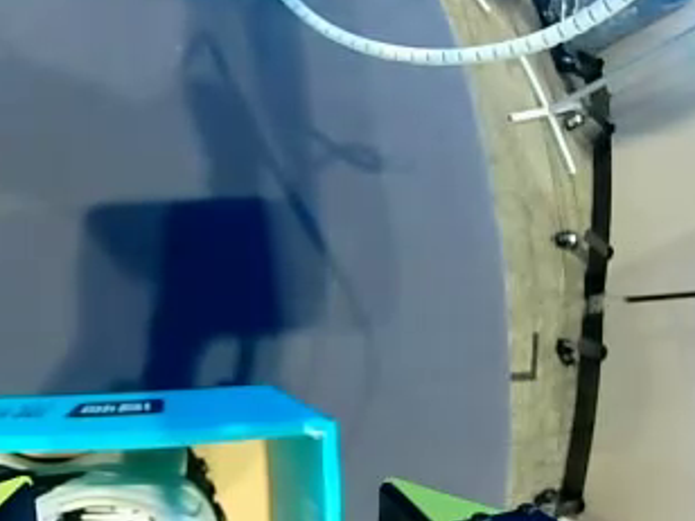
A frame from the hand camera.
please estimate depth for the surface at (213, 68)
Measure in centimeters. Roughly 37.2 centimeters
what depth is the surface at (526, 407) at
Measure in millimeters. Roughly 1396 millimeters
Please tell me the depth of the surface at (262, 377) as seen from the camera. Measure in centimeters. Roughly 34.9 centimeters
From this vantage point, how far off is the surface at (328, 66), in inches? Roughly 16.2 inches
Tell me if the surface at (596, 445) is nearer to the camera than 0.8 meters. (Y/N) N
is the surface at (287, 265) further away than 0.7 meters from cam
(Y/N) N
